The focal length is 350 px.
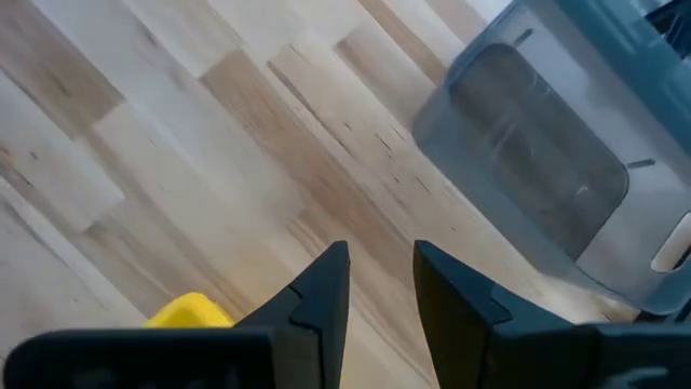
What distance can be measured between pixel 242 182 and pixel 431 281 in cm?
18.7

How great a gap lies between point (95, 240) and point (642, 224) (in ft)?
1.414

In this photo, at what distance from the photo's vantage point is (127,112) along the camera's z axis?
0.774ft

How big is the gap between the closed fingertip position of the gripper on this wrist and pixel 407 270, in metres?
0.161

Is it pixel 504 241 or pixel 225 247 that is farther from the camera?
pixel 504 241

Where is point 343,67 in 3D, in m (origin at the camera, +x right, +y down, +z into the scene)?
(-0.006, -0.098, 0.266)

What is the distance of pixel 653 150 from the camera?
12.39 inches

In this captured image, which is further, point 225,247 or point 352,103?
point 352,103

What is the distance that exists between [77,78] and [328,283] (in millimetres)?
257

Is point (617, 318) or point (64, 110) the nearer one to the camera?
point (64, 110)

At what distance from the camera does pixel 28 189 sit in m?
0.221

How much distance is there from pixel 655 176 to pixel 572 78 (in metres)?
0.118

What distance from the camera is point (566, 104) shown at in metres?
0.300

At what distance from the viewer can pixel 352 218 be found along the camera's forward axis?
25.8 centimetres

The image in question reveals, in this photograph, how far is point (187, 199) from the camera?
23.8cm

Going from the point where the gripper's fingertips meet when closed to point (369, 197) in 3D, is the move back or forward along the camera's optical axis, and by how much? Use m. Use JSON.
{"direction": "forward", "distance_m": 0.152}

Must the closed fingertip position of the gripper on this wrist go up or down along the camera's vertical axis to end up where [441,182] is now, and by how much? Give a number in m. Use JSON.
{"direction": "up", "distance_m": 0.029}

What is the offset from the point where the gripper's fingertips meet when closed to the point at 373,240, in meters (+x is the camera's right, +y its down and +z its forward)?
(0.005, 0.014, 0.150)

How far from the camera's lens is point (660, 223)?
30.9 cm

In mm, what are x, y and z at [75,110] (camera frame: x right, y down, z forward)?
(-184, -56, 230)

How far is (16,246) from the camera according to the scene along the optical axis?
0.217 m

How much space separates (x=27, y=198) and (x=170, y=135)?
0.308 ft

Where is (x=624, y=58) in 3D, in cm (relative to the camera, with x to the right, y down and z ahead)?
(23.8, -12.0, 30.3)

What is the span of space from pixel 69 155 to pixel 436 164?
25.6cm

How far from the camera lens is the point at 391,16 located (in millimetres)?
277
